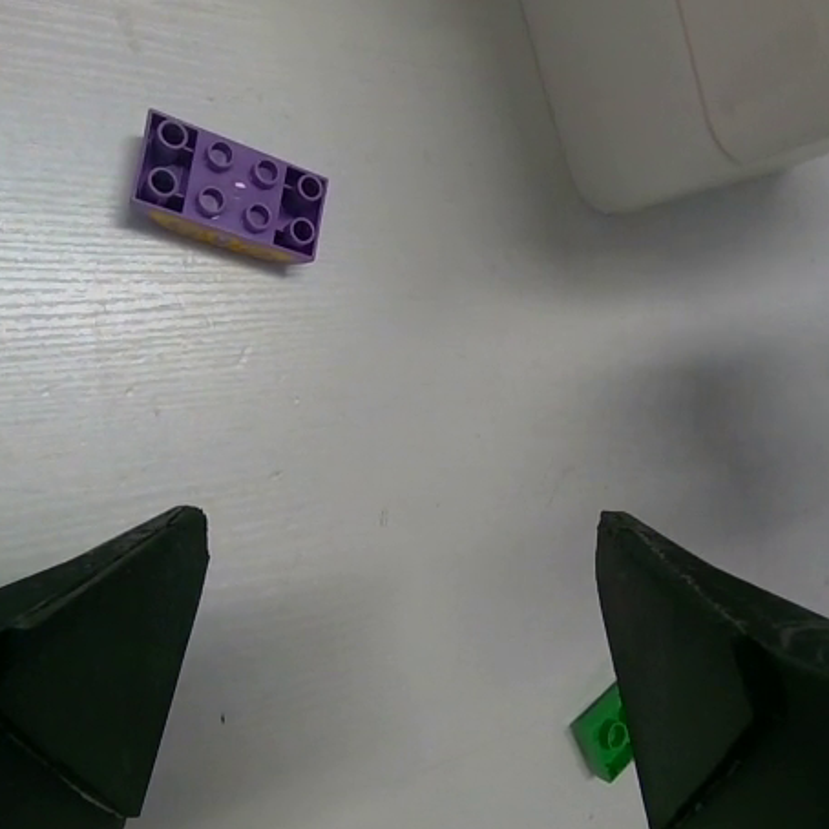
Operator: Please work out how wide the purple lego at (214,190) is.
Robot: ~1.3 inches
Operator: Please give distance of the dark green lego at (601,729) from the purple lego at (214,190).
Robot: ~11.3 inches
Operator: If you measured from the camera, would the dark green lego at (601,729) or the purple lego at (214,190) be closer?
Robot: The purple lego
Operator: Length of the purple lego at (214,190)?
Robot: ~2.4 inches
